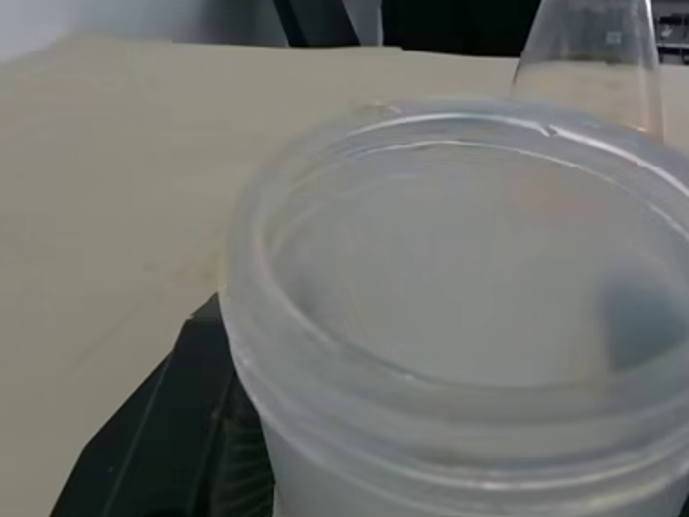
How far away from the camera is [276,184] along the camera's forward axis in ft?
0.261

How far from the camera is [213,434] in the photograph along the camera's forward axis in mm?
63

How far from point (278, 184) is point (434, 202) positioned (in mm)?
18

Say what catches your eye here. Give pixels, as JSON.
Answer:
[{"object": "funnel", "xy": [495, 292]}, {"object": "bottle", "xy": [599, 0]}]

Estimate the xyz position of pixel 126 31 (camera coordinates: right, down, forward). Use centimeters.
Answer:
(-24.4, -25.6, 82.2)

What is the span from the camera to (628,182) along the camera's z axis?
78 mm

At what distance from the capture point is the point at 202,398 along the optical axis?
0.067 metres

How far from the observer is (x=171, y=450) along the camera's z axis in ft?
0.206

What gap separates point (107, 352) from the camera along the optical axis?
0.944 feet

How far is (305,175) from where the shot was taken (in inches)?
3.23

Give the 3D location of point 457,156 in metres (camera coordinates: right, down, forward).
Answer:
(0.014, -0.012, 0.086)

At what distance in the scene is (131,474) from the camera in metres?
0.062
